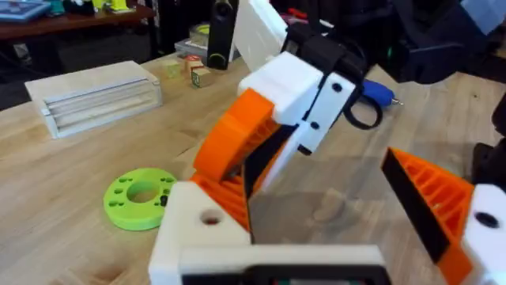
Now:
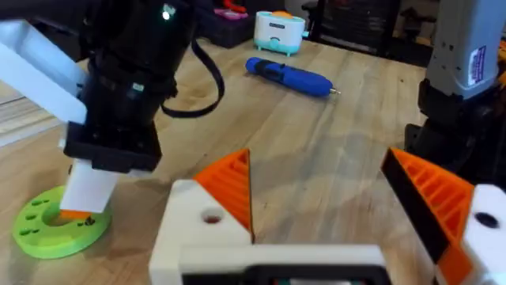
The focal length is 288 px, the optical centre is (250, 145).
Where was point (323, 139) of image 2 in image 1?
[380, 150]
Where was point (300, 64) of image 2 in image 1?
hidden
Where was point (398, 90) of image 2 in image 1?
[470, 106]
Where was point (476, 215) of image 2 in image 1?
on the gripper
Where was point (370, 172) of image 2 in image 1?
hidden
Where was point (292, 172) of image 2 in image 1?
[344, 180]
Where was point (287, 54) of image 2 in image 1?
hidden
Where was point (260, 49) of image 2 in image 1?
hidden
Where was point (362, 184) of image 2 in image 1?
hidden
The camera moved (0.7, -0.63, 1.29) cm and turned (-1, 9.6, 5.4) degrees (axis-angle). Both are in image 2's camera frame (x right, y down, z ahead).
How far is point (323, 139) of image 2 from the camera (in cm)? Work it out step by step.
Match in image 1: (380, 150)
Lens distortion: small
Corrected for the turn = (380, 150) rotated by (1, -9.6, -5.4) degrees = (325, 135)
Shift in y = 135 - 139 = -4 px, too small to triangulate
Depth by eye ≈ 50.0 cm
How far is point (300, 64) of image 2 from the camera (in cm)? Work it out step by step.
Match in image 1: hidden, so can't triangulate
Depth by eye ≈ 76.7 cm
